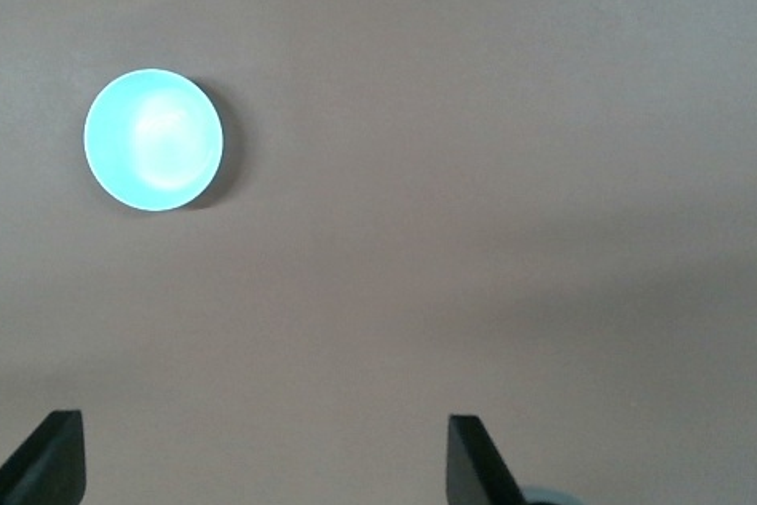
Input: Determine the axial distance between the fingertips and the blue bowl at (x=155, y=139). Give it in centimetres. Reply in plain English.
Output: 41 cm more.
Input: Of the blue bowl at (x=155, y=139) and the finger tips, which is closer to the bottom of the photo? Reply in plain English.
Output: The finger tips are nearer the bottom of the photo than the blue bowl at (x=155, y=139).
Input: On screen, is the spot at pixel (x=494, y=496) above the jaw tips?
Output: No.
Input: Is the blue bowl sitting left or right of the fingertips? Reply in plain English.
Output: I'd say left.
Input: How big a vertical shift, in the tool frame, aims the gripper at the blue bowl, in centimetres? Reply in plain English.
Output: Roughly 7 cm up.
